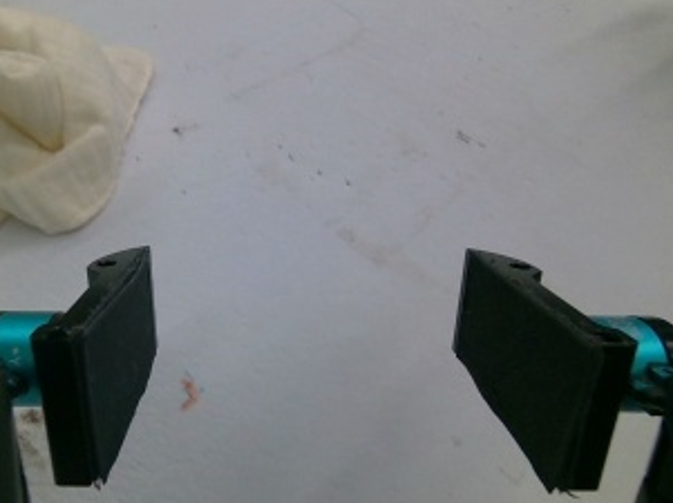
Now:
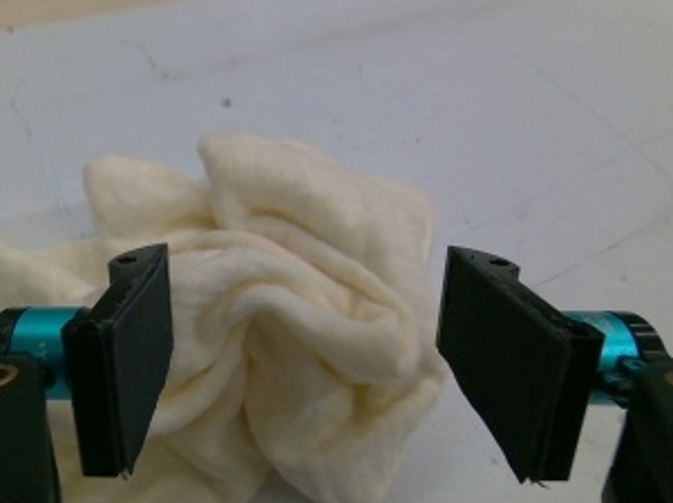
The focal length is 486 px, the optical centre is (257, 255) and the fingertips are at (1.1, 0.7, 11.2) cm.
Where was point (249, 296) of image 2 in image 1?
out of view
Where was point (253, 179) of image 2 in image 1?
out of view
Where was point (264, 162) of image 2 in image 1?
out of view
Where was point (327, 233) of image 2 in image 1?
[4, 42]
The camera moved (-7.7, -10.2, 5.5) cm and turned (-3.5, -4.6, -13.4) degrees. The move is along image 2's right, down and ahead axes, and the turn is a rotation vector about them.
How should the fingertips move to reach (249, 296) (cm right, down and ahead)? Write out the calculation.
Match in image 1: out of view, so can't triangulate
Depth ~ 10.0 cm
Right of the camera = (x - centre x) * depth / focal length = (249 - 257) * 10.0 / 486 = -0.2 cm
Down from the camera = (y - centre y) * depth / focal length = (296 - 255) * 10.0 / 486 = 0.8 cm
Offset = (right, down, depth) - fingertips = (-0.2, 0.8, 10.0) - (1.1, 0.7, 11.2) = (-1.3, 0.1, -1.2) cm
If I closed now, would that point be between the fingertips? yes
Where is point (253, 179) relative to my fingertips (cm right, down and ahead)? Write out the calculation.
Match in image 1: out of view, so can't triangulate
Depth ~ 12.9 cm
Right of the camera = (x - centre x) * depth / focal length = (253 - 257) * 12.9 / 486 = -0.1 cm
Down from the camera = (y - centre y) * depth / focal length = (179 - 255) * 12.9 / 486 = -2.0 cm
Offset = (right, down, depth) - fingertips = (-0.1, -2.0, 12.9) - (1.1, 0.7, 11.2) = (-1.2, -2.7, 1.7) cm
If I closed now, would that point be between the fingertips? no
